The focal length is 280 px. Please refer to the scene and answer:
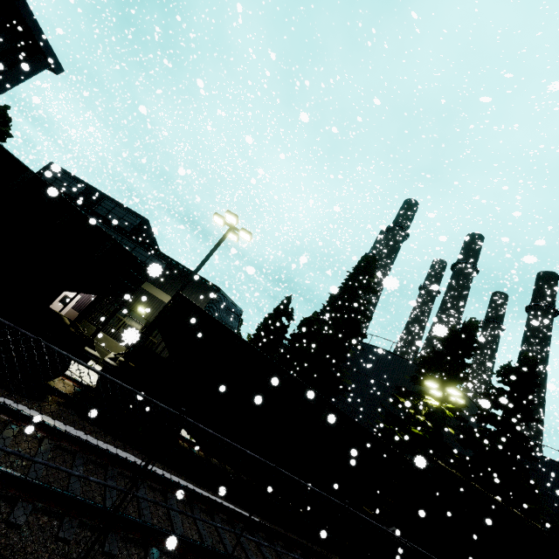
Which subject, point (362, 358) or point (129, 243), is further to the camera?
point (362, 358)

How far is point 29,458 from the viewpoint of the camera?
3.05 m

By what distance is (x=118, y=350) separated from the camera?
16781 millimetres

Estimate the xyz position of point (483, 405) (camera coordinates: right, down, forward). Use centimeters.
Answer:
(401, 248, 550)

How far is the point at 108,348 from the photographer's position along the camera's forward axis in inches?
660

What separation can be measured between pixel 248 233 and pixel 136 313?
9.11 metres

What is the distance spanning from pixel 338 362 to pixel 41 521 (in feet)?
72.9

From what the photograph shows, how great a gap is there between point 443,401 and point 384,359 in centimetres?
870

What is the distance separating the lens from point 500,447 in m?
14.8

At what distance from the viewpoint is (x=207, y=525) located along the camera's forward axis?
21.4 feet

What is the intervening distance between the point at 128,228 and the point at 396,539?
26.0m

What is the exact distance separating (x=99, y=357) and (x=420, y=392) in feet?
63.7

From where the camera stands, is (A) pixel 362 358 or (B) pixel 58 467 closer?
(B) pixel 58 467

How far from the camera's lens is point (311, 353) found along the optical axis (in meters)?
23.9

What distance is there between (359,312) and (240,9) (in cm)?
2280

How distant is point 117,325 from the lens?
17.5 meters

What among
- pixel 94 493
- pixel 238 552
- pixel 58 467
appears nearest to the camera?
pixel 58 467

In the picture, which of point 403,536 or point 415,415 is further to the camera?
point 415,415

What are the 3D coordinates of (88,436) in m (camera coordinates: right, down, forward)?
(-4.99, 4.10, 7.30)

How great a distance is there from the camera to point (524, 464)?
28625 mm

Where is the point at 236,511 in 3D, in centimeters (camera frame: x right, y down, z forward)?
(-115, 615, 742)

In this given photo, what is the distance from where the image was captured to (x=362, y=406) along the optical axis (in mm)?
24875

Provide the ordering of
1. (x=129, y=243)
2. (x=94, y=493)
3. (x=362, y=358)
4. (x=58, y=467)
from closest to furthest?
(x=58, y=467) → (x=94, y=493) → (x=129, y=243) → (x=362, y=358)
